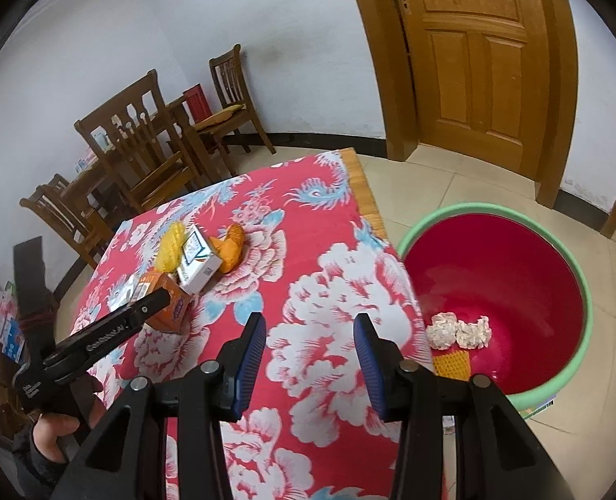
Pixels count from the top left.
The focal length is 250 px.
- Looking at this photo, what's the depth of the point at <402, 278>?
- Approximately 20.6 cm.
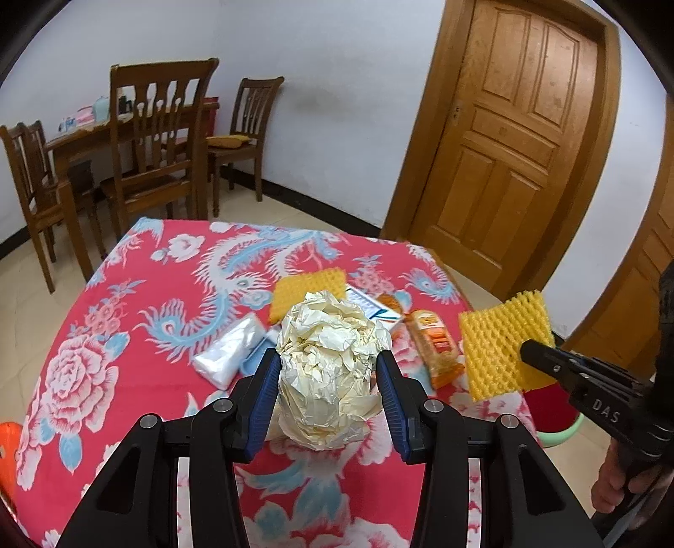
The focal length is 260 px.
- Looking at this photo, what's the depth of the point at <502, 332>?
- Approximately 17.4 cm.
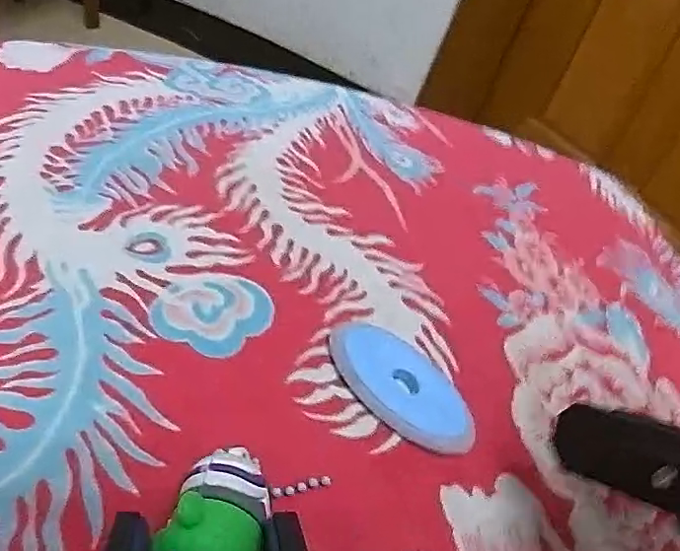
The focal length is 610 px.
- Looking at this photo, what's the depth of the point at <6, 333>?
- Approximately 14.5 cm.
